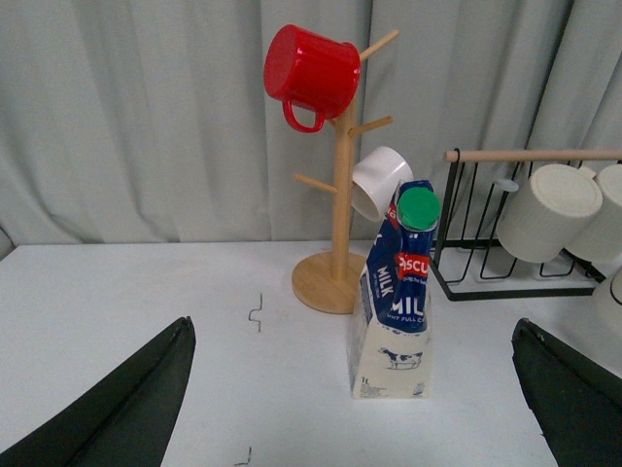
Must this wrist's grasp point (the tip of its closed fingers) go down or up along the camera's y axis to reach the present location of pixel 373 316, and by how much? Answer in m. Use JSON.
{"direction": "down", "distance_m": 0.042}

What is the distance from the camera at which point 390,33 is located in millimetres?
402

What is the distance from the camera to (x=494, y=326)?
18.26 inches

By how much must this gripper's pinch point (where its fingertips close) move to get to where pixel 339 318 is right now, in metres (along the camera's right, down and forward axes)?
(0.025, 0.075, 0.372)

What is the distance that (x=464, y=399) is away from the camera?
1.231 feet

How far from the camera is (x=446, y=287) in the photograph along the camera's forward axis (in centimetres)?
51.6

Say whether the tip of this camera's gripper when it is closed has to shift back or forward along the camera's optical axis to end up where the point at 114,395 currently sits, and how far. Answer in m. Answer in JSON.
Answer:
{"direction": "back", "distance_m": 0.031}

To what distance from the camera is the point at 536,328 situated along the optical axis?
0.306ft

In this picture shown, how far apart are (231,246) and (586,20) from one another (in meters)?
0.538

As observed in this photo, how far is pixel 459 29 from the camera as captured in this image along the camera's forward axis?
44.8 centimetres

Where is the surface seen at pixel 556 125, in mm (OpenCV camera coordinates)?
(324, -150, 509)

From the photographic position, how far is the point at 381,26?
43.0 cm

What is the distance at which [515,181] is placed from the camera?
535 millimetres

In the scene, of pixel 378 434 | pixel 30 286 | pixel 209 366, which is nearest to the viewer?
pixel 378 434

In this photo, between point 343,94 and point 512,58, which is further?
point 512,58

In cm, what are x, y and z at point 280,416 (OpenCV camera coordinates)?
(-2.9, 16.5, 36.0)

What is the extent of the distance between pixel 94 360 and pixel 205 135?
294 mm

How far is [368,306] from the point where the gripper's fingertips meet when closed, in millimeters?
241

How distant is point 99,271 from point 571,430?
0.603 m

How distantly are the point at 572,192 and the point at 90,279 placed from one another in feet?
2.030

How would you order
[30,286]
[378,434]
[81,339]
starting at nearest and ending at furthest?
1. [378,434]
2. [81,339]
3. [30,286]

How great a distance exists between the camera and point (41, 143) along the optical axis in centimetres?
50.5

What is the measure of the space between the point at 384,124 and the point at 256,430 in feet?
1.018

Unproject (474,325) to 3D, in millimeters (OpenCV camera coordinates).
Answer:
(197, 103, 465)

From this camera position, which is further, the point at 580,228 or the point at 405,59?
the point at 405,59

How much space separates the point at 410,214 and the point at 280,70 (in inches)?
7.06
